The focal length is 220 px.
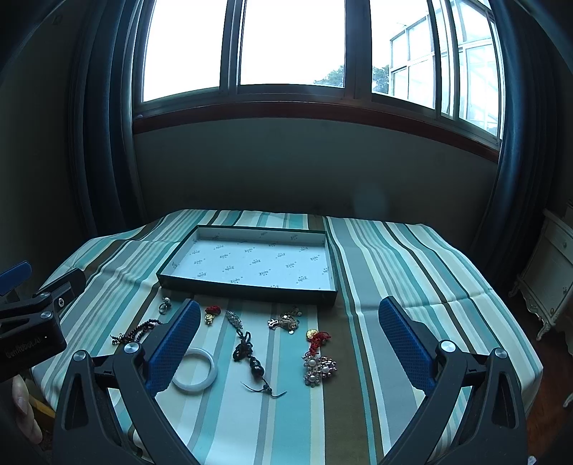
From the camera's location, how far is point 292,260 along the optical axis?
1.573 feet

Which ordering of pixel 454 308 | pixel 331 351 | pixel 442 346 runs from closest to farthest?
pixel 442 346 → pixel 331 351 → pixel 454 308

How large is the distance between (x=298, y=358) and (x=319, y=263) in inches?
9.31

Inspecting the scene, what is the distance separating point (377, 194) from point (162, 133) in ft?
3.399

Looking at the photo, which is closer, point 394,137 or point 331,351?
point 331,351

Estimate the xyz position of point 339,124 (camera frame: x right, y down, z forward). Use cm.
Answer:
(20.5, -47.0, 78.9)

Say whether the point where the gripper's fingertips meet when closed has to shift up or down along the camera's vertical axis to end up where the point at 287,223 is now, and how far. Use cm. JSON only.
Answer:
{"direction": "up", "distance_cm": 8.5}

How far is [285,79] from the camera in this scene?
0.828 m

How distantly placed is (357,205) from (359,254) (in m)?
0.509

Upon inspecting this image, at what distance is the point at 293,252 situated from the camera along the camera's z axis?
0.505m

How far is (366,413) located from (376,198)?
0.903 m

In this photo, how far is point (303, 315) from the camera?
0.344m

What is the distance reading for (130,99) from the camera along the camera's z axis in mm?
666

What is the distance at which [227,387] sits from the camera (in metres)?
0.227

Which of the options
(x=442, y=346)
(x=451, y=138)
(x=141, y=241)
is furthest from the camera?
(x=451, y=138)

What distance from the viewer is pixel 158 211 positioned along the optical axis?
1.000 meters

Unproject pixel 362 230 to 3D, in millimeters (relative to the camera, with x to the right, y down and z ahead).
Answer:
(228, -31, 657)

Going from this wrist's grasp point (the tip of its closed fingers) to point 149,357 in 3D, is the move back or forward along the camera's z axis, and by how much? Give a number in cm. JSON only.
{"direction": "back", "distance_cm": 6.7}

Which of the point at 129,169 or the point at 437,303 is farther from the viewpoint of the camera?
the point at 129,169

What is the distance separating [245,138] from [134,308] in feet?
2.480

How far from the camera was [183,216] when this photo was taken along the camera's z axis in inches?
27.76

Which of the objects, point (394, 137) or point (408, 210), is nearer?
point (394, 137)

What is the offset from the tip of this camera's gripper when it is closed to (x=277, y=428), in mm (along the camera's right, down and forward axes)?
(-14, 180, 53)

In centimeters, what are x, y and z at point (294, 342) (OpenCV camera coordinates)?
(0.9, 15.0, 29.8)

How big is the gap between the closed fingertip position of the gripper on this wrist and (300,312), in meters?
0.234

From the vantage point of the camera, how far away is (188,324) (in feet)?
0.311

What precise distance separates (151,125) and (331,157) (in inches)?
33.36
